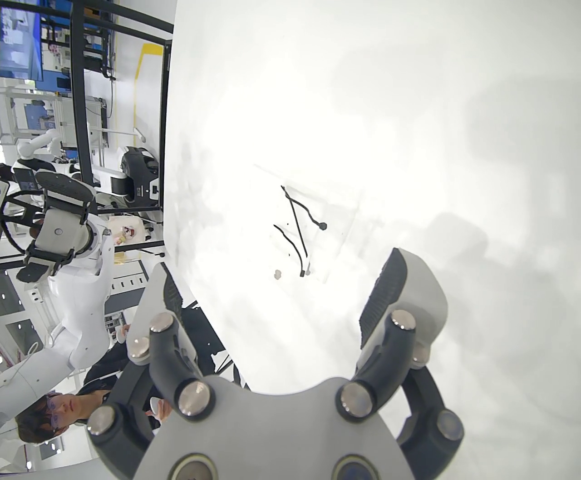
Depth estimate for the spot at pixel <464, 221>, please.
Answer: 132 mm.
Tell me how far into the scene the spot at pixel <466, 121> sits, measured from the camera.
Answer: 123 mm.
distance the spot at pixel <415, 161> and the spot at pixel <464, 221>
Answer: 49 mm.
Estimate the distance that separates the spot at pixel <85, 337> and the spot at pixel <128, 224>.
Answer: 1458 mm.
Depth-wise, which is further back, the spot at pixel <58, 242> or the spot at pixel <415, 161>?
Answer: The spot at pixel <58, 242>.
